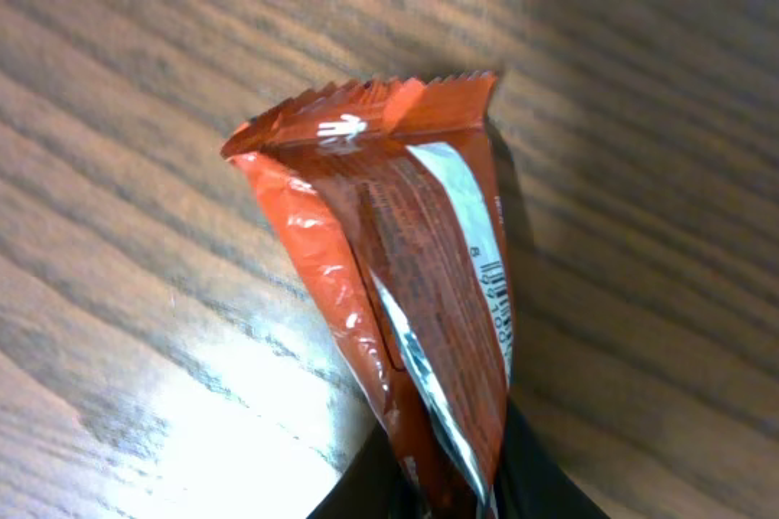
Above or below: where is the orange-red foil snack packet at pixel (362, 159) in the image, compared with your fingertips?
above
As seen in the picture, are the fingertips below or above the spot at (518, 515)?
above
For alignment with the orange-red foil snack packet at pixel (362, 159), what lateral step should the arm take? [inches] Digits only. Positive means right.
-0.4
